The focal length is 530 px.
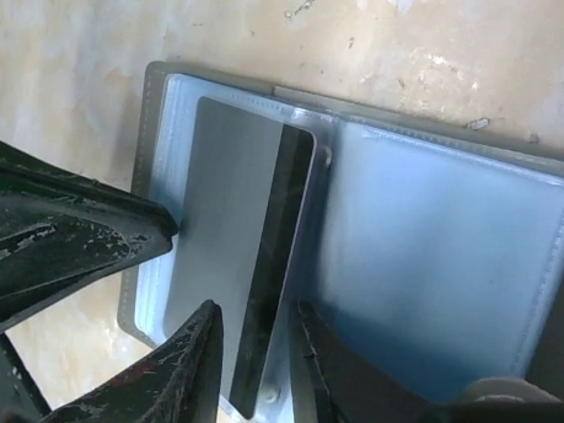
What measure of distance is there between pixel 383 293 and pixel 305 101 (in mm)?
59

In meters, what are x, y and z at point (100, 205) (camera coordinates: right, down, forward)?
(-0.056, -0.002, 0.162)

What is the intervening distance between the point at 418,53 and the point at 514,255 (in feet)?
0.176

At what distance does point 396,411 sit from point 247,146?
9.4 cm

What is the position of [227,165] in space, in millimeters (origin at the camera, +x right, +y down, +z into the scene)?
(-16, -13, 158)

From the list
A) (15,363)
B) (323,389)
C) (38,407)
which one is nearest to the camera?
(323,389)

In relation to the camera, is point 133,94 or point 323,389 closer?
point 323,389

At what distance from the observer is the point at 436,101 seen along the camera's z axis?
12.6cm

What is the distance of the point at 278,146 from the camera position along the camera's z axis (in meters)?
0.142

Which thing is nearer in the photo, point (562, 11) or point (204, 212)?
point (562, 11)

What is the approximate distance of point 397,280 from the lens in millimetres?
122

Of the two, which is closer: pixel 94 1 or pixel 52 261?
pixel 52 261

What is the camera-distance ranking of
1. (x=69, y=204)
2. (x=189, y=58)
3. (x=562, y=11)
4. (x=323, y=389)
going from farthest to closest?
1. (x=189, y=58)
2. (x=69, y=204)
3. (x=562, y=11)
4. (x=323, y=389)

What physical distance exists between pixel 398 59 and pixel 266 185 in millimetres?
47

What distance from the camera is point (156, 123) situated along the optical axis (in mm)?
194

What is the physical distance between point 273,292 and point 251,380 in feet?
0.096

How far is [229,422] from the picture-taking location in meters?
0.180

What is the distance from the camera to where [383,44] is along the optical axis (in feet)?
0.441

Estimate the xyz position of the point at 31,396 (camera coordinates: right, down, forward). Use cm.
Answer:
(-14.1, 10.4, 29.0)

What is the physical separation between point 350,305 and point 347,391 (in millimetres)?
50

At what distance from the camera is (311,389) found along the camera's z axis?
0.311 feet

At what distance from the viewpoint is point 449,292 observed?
113mm

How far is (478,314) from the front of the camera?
108 millimetres
